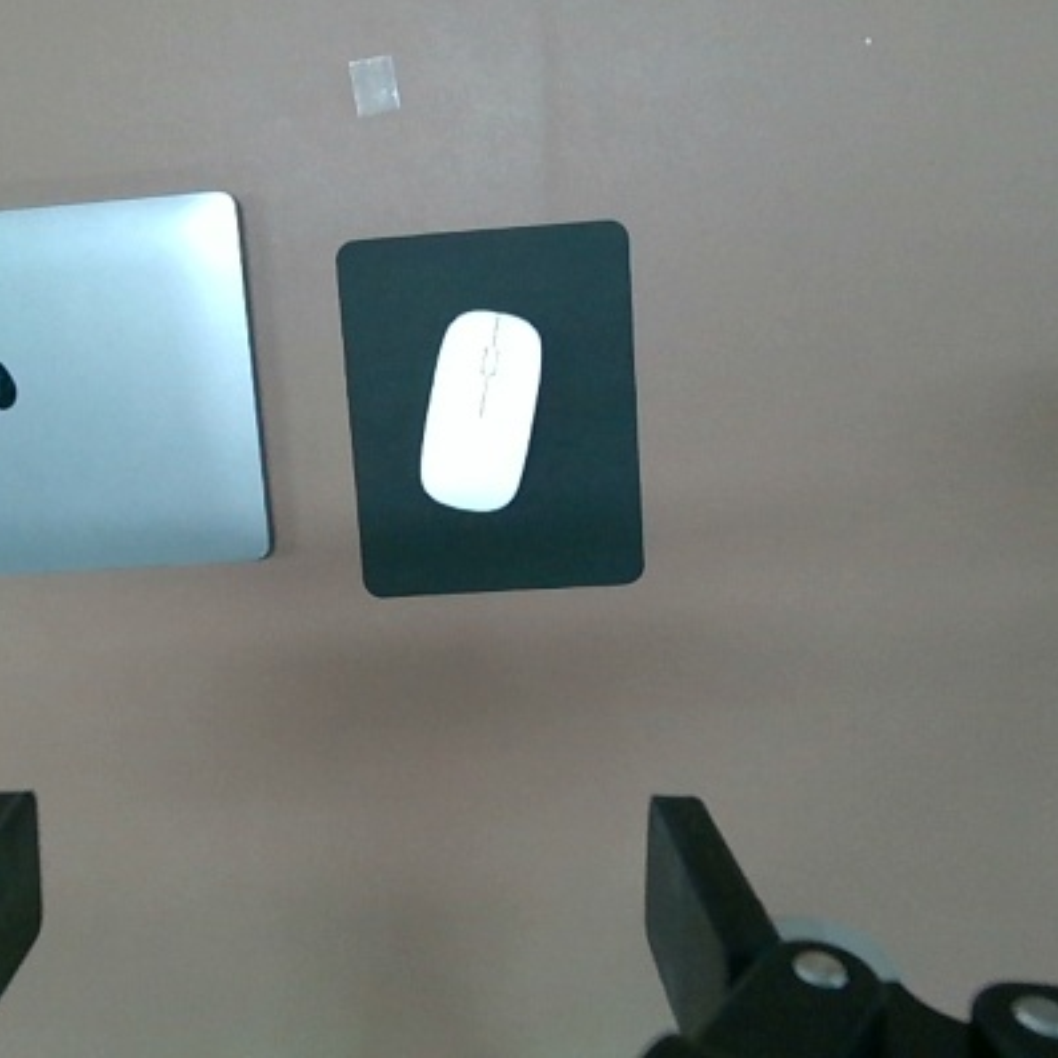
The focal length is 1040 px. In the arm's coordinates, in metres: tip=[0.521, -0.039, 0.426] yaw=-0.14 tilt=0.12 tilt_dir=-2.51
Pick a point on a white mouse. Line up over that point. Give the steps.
White mouse: pixel (483, 403)
Going straight down, the gripper lands at: (457, 410)
Offset right in the image ≈ 0.015 m
Offset up in the image ≈ 0.004 m
Image right, in the arm's axes = (cos(yaw), sin(yaw)) = (cos(-0.14), sin(-0.14)) = (0.990, -0.140)
Image up, in the arm's axes = (-sin(yaw), cos(yaw)) = (0.140, 0.990)
Move = offset right × image right + offset up × image up = 0.015 × (0.990, -0.140) + 0.004 × (0.140, 0.990) = (0.015, 0.002) m
New position = tip + move = (0.521, -0.039) + (0.015, 0.002) = (0.536, -0.037) m
Length of the move = √(0.015² + 0.002²) = 0.015 m
Lined up already (within 0.02 m)? 0.015 < 0.02, so yes
